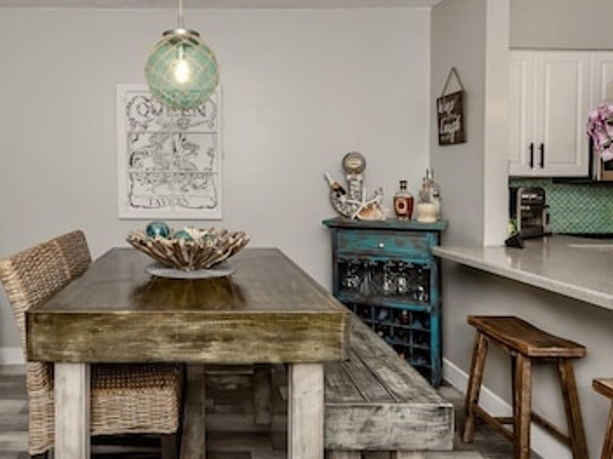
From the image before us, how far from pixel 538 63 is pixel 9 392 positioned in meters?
3.58

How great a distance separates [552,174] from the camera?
4.26m

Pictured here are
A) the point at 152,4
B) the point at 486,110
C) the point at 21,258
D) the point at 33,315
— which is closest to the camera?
the point at 33,315

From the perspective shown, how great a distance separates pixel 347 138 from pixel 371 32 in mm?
700

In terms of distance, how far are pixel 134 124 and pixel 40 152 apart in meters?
0.64

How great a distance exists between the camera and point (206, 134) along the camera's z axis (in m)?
4.73

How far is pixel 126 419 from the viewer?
7.07ft

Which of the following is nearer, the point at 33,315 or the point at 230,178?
the point at 33,315

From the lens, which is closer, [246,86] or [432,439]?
[432,439]

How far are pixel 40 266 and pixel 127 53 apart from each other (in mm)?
2694

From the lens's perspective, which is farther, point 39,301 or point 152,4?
point 152,4

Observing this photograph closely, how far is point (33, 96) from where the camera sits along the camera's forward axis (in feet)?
15.4

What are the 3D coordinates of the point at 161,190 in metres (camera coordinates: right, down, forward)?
(-0.95, -0.25, 4.74)

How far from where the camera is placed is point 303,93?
4.78 m

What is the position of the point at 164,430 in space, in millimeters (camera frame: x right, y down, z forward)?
(-428, 607, 2160)

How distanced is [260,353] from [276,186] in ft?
9.74

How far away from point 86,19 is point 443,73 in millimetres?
2289

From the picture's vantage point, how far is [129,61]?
15.5 feet

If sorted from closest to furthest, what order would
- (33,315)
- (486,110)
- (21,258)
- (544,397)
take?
(33,315) < (21,258) < (544,397) < (486,110)

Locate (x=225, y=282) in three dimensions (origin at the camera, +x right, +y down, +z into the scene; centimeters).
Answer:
(-28, 18, 246)

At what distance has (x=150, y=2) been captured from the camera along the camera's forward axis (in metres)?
4.55

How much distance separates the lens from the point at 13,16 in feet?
15.3

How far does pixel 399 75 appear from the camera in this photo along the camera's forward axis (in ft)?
15.8
